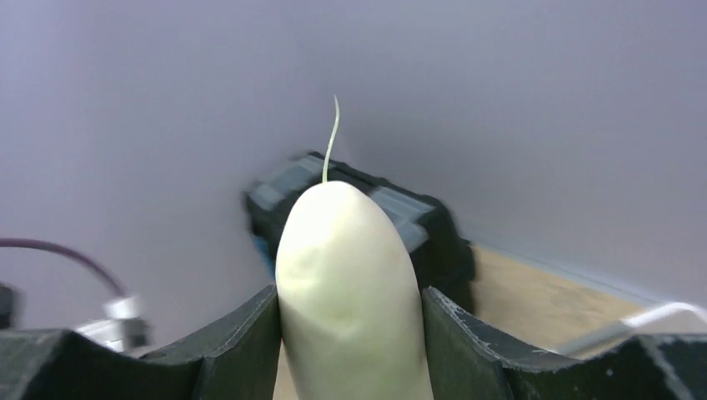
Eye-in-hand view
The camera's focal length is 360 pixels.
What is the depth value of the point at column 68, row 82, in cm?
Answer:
I'd estimate 52.3 centimetres.
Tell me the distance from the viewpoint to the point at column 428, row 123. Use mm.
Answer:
It's about 591 millimetres away.
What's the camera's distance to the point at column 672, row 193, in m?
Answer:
It's roughly 0.376 metres from the lens.
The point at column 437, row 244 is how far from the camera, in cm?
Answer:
43.1 centimetres, roughly.
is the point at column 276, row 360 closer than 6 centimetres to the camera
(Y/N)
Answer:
N
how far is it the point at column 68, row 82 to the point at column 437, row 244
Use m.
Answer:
Around 0.573 metres.
